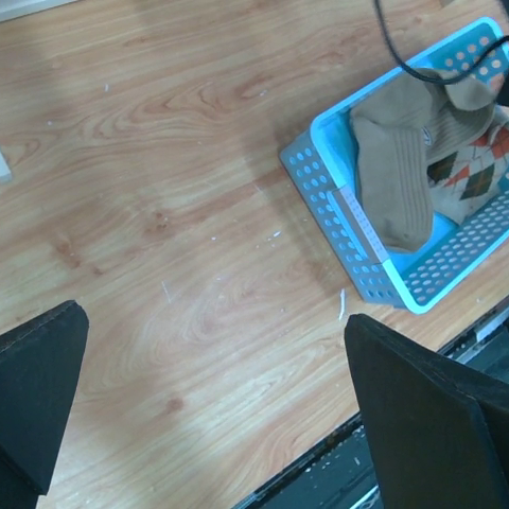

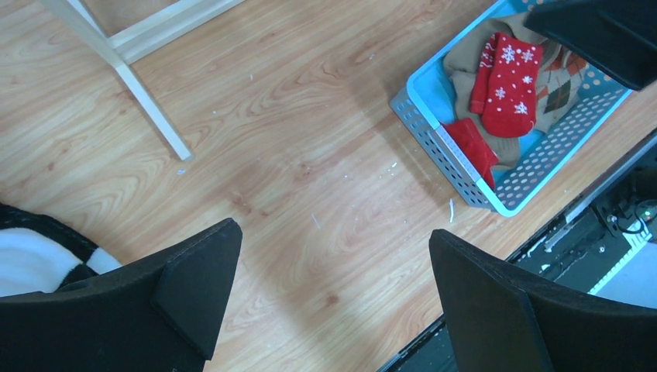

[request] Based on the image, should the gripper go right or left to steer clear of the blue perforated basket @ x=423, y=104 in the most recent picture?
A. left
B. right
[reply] A. left
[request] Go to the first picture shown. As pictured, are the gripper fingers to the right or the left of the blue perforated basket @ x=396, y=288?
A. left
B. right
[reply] A. left
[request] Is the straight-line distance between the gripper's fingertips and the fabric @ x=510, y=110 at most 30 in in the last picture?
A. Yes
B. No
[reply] A. Yes
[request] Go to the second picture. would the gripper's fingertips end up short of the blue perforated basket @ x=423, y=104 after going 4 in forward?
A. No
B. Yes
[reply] B. Yes
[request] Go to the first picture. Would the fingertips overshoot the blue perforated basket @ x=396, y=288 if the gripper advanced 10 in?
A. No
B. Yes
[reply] B. Yes
